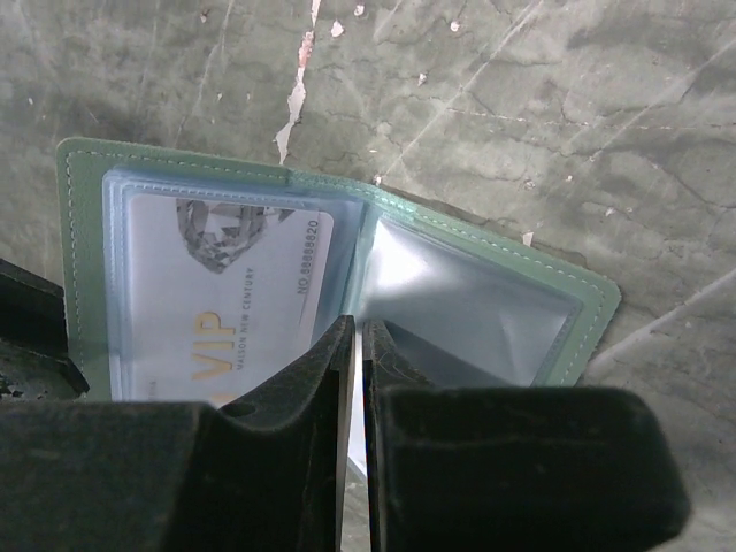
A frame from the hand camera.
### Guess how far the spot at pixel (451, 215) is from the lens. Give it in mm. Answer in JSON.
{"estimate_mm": 130}

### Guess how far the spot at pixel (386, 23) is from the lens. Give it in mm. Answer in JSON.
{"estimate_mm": 123}

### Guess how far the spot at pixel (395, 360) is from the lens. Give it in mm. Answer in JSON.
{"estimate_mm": 103}

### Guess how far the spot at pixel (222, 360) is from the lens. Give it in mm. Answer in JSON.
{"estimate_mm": 143}

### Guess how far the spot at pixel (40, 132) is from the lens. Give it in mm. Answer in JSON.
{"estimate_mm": 217}

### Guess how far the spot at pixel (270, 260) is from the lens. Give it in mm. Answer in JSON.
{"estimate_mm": 132}

